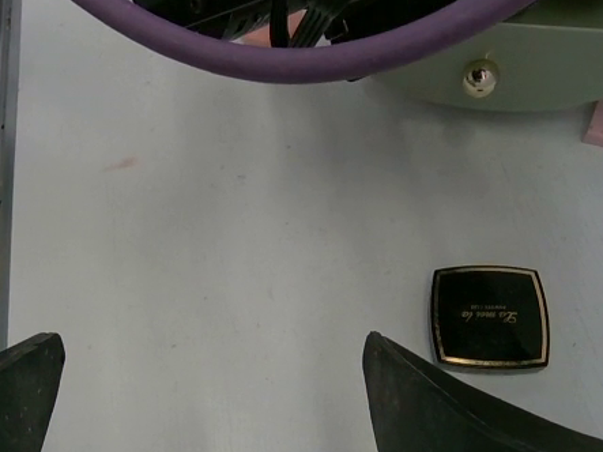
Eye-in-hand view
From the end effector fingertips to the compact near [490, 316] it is 0.24m.
